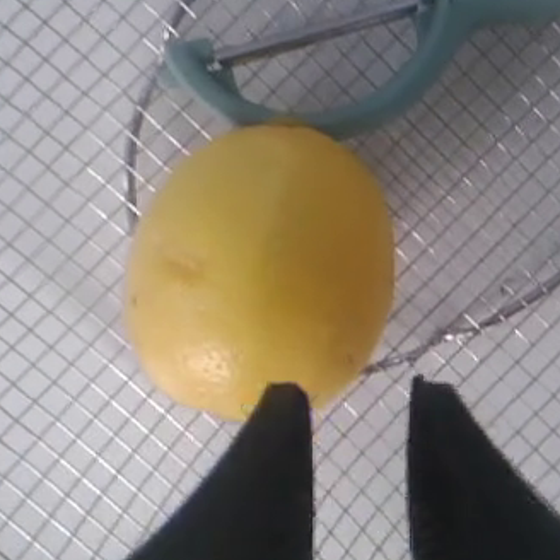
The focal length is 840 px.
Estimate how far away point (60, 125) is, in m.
0.20
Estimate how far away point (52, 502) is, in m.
0.22
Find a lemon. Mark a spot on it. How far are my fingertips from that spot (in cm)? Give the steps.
Where the fingertips would meet: pixel (358, 443), depth ≈ 12.0 cm
Lemon: pixel (260, 270), depth ≈ 15.3 cm
Ahead = object depth - fingertip depth = 15.3 - 12.0 = 3.3 cm
Right of the fingertips ≈ -1.7 cm
Down from the fingertips ≈ -2.3 cm
Straight-line distance = √(ahead² + right² + down²) = √(3.3² + (-1.7)² + (-2.3)²) = 4.4 cm
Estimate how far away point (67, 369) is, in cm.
22.1
